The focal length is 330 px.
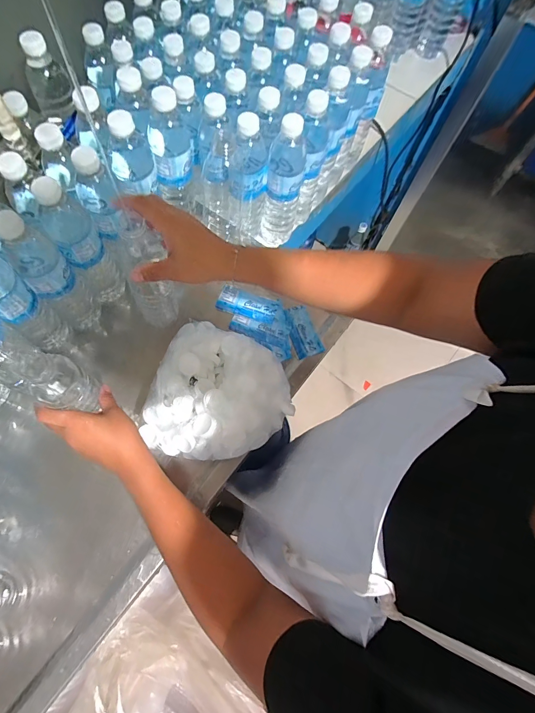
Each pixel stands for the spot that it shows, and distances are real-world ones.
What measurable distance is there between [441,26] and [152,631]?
149.3 cm

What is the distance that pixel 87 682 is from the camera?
48.7cm

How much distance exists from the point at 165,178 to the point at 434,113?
3.259 feet

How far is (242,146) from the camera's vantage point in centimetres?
55.1

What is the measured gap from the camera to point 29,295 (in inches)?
16.65

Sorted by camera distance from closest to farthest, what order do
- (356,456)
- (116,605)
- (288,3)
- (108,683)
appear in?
(356,456) → (116,605) → (108,683) → (288,3)

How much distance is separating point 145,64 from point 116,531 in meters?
0.70

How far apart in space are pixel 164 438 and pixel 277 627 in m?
0.27

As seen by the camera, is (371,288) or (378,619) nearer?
(378,619)

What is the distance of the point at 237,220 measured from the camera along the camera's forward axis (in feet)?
2.10

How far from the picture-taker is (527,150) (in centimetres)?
189.7

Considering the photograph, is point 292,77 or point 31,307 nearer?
point 31,307

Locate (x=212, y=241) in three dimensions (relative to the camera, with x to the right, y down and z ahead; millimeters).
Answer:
(-71, -127, 407)

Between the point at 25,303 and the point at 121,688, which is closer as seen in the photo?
the point at 25,303

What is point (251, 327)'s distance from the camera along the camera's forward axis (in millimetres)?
573

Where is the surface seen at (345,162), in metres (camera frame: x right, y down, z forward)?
(0.153, -0.391, 0.788)

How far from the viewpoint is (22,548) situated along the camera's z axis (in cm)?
40.6

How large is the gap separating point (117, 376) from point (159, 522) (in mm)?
309

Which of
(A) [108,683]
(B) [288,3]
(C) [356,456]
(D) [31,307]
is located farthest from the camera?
(B) [288,3]

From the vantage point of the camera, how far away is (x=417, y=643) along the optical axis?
156 millimetres

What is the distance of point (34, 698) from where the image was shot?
0.31 meters

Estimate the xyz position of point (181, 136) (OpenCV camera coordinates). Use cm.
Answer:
(-14.5, -33.4, 56.8)

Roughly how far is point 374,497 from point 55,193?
0.47 metres
